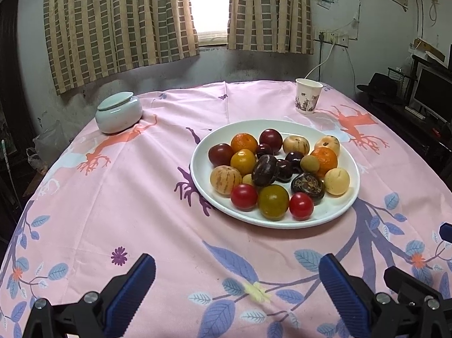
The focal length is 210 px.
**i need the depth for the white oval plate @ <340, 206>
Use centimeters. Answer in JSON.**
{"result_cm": 24.1}

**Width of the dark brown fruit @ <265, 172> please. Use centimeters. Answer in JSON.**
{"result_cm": 3.0}

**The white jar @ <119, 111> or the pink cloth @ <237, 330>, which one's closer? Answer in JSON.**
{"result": "pink cloth"}

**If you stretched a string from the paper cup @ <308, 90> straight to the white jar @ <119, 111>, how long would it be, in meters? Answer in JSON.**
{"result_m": 0.471}

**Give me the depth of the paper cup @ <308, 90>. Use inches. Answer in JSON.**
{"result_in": 17.0}

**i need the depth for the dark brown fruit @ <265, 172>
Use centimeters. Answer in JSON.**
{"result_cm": 23.6}

